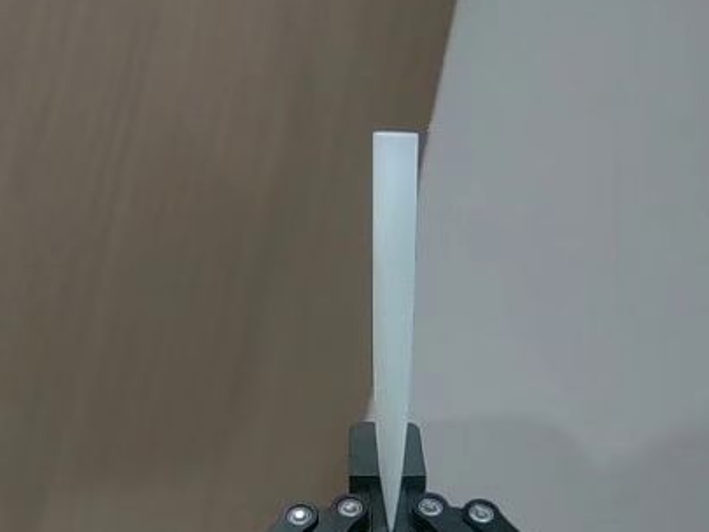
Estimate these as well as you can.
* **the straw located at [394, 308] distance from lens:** 14.5 cm.
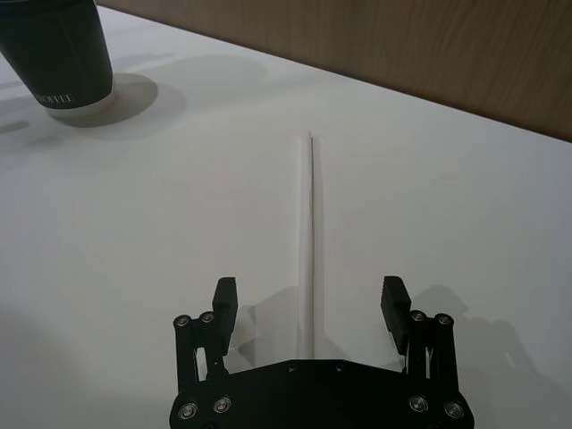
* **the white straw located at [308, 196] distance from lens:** 24.9 cm.
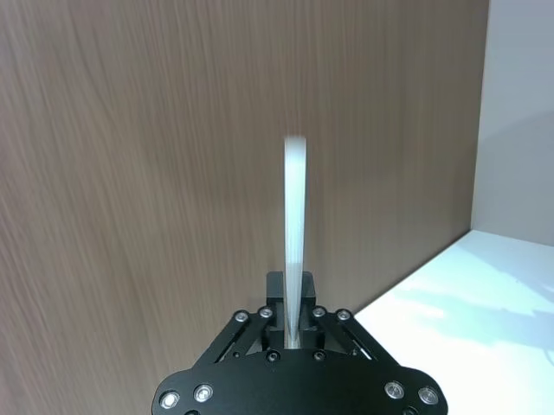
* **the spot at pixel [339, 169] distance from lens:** 40.5 cm.
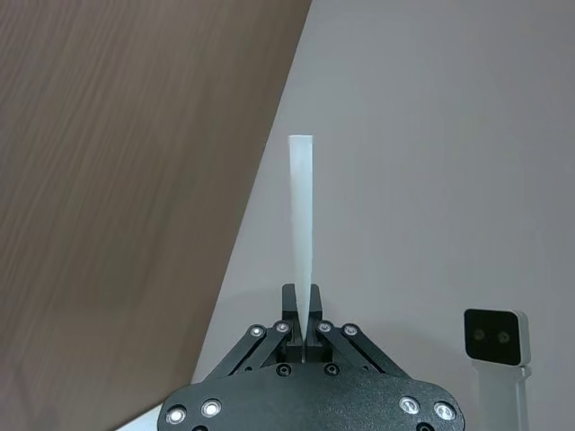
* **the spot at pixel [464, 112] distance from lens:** 56.2 cm.
